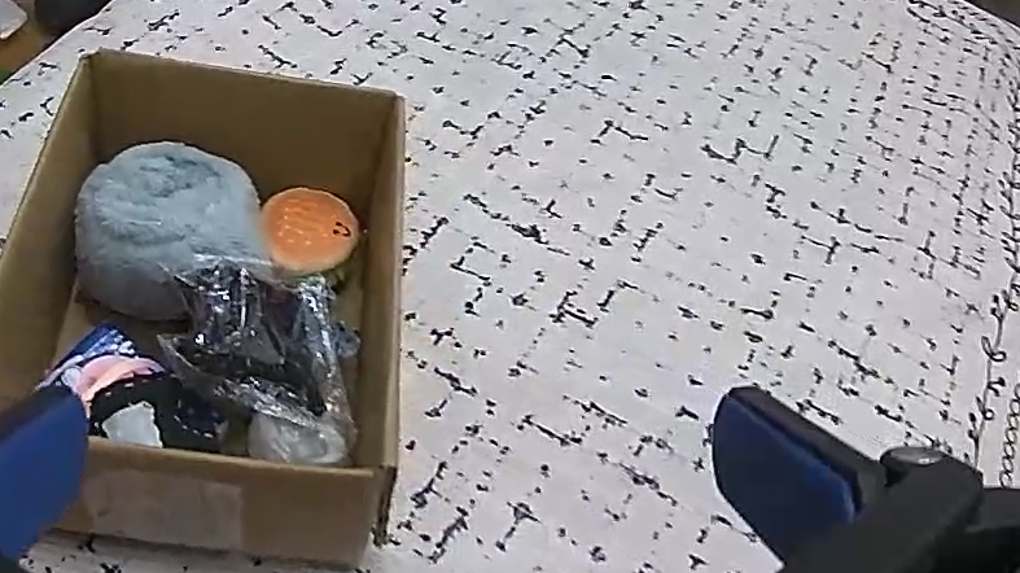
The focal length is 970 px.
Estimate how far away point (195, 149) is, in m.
0.438
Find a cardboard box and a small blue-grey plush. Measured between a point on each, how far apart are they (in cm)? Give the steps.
Cardboard box: at (337, 140), depth ≈ 46.0 cm
Small blue-grey plush: at (157, 210), depth ≈ 39.7 cm
Difference across the image ≈ 7.8 cm
Depth difference = 46.0 − 39.7 = 6.3 cm
Straight-line distance = √(difference across the image² + depth difference²) = √(7.8² + 6.3²) = 10.0 cm
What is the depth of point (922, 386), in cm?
46.6
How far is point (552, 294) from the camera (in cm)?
49.5
